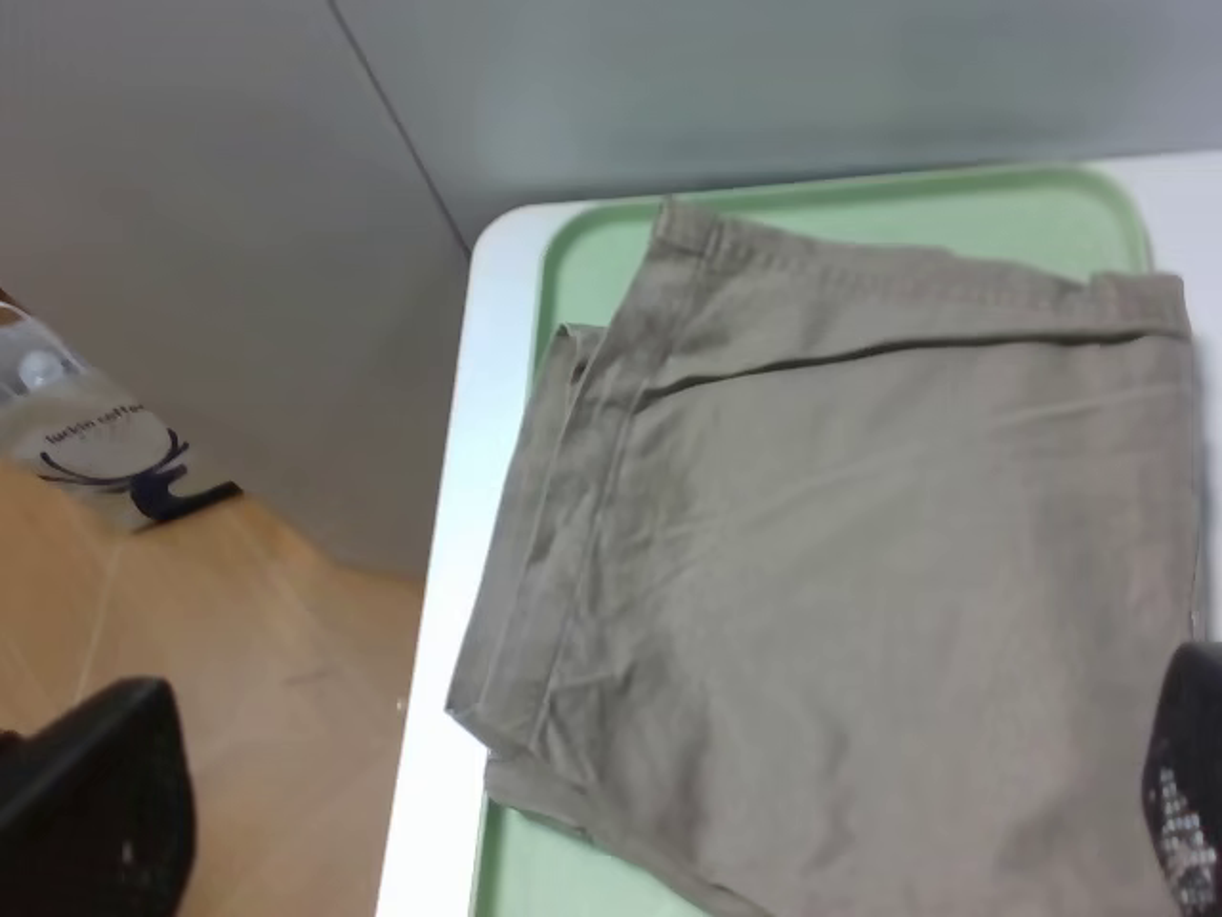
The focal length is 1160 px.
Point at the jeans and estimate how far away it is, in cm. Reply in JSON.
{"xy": [841, 575], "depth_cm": 40.0}
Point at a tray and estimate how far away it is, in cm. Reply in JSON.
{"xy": [917, 214], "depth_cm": 52.1}
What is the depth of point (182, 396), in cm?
86.4
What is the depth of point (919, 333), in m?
0.43
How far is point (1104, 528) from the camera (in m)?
0.39
